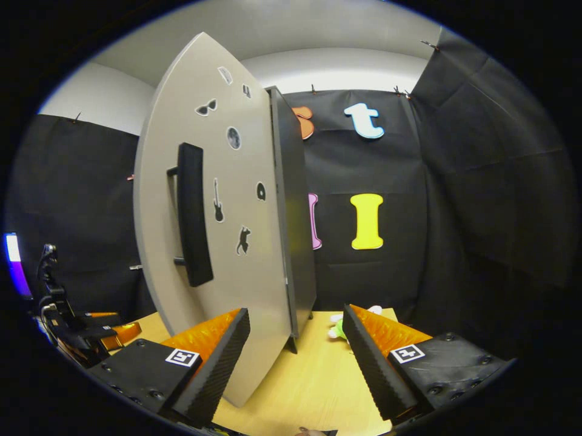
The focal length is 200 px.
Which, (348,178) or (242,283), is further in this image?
(348,178)

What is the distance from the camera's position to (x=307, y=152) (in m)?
0.92

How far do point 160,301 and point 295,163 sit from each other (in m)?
0.55

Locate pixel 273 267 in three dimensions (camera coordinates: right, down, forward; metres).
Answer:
(-0.036, 0.118, 0.389)

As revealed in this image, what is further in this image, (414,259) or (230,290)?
(414,259)

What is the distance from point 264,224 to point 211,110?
248 millimetres

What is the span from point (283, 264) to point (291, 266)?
0.071 feet

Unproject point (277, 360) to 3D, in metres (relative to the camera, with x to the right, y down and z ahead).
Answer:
(-0.043, 0.527, 0.470)

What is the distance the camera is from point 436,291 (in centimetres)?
69.4

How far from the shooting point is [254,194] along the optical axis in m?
0.34

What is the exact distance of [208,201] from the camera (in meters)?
0.22

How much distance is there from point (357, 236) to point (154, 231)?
34.45 inches

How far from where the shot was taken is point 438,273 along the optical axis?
0.70 meters

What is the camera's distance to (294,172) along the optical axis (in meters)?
0.56

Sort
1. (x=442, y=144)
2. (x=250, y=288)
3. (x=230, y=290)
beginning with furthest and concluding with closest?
(x=442, y=144)
(x=250, y=288)
(x=230, y=290)

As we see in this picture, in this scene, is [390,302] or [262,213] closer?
[262,213]

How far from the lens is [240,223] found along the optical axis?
288 mm

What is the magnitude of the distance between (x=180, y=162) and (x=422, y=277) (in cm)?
113.4

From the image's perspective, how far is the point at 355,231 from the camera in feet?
2.92

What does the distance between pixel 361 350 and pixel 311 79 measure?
145.1cm

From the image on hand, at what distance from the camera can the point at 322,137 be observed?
908 millimetres

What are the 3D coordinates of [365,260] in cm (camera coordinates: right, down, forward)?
(37.1, 23.8, 88.7)

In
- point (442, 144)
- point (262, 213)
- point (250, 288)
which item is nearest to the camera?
point (250, 288)
